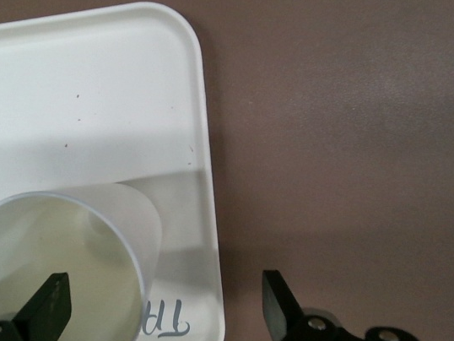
- which closer to fingertip, the cup or the tray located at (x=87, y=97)
- The cup.
